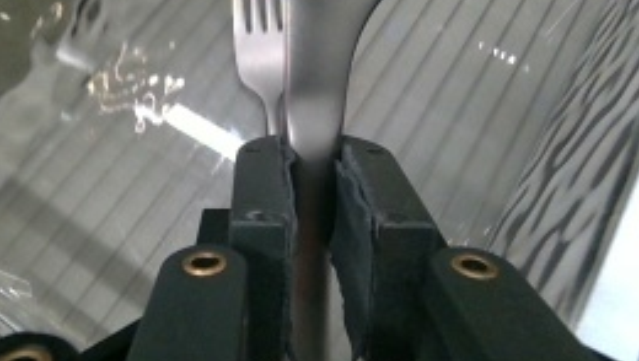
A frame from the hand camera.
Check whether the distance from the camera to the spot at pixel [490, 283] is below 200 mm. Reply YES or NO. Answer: YES
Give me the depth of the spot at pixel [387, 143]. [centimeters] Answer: About 19.3 cm from the camera.
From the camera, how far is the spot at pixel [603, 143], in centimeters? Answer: I'd say 13.6 cm.
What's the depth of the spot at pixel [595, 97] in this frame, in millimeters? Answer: Estimated at 166 mm.
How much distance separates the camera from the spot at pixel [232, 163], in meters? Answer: Maybe 0.184 m.
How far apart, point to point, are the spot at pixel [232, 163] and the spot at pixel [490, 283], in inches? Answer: They're about 5.0 in apart.
